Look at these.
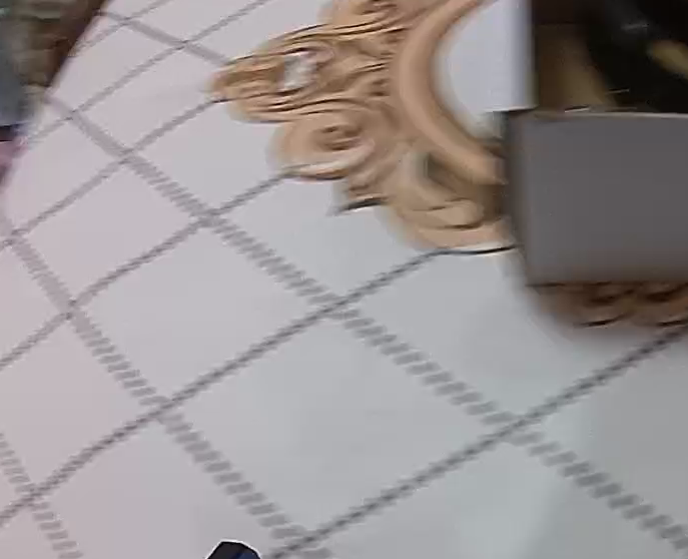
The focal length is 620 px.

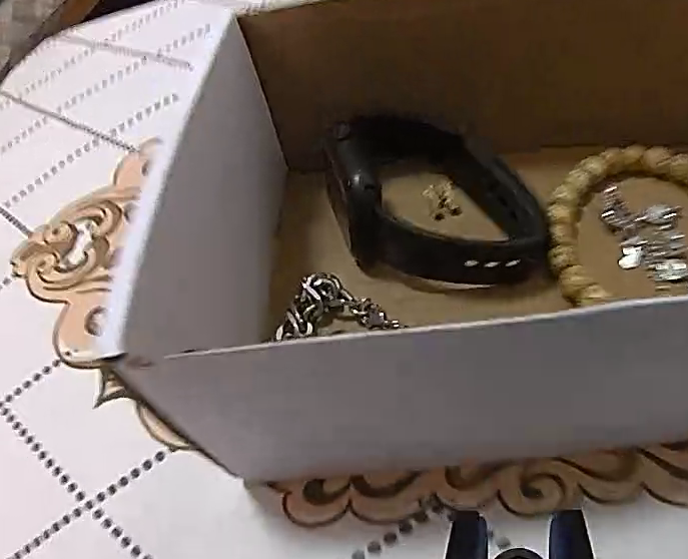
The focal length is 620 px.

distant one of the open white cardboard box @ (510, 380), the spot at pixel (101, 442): spot at pixel (101, 442)
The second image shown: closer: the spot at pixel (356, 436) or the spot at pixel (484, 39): spot at pixel (356, 436)
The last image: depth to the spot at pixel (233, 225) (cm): 17.0
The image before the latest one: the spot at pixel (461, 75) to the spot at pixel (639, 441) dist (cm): 14.5
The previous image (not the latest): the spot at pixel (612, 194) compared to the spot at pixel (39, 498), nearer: spot at pixel (612, 194)
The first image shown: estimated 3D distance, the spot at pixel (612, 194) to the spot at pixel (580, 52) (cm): 10.5
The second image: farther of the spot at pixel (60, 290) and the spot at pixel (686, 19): spot at pixel (60, 290)
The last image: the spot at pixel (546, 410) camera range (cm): 12.3
